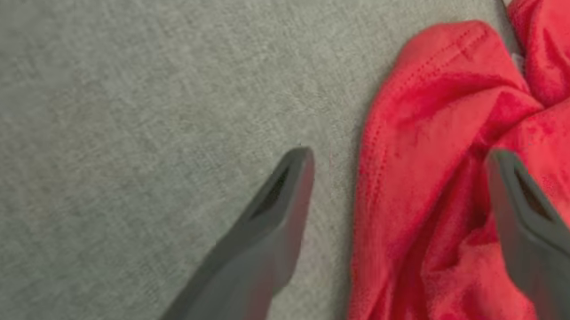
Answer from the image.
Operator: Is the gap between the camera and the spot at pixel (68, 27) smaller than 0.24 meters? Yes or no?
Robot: Yes.
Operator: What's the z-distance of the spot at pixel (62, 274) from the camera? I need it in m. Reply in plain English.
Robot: Somewhere near 0.102 meters.
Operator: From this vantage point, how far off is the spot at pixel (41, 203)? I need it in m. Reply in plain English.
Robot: It's 0.099 meters away.
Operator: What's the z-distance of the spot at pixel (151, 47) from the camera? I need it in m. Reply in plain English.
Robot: The camera is 0.104 meters from the spot at pixel (151, 47).
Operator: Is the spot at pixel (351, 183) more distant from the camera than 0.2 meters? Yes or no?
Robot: No.
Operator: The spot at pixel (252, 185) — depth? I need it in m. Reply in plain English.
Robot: I'd say 0.115 meters.
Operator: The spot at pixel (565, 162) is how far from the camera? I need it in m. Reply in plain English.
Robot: The depth is 0.141 meters.
